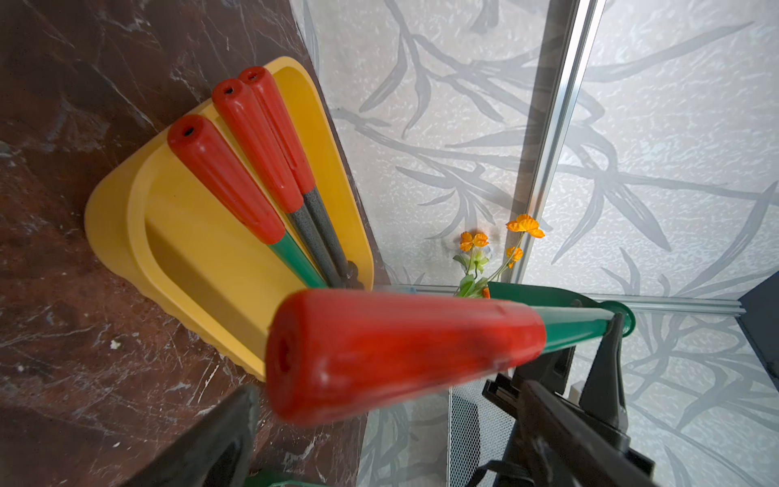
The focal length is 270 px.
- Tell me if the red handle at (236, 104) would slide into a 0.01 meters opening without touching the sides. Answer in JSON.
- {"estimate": false}
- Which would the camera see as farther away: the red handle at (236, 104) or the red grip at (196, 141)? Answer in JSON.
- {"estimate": "red handle"}
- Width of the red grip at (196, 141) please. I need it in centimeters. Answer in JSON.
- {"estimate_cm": 2.5}
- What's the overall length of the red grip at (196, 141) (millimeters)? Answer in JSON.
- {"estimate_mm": 107}
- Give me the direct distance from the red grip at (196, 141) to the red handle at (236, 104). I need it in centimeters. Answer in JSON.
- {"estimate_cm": 4.2}
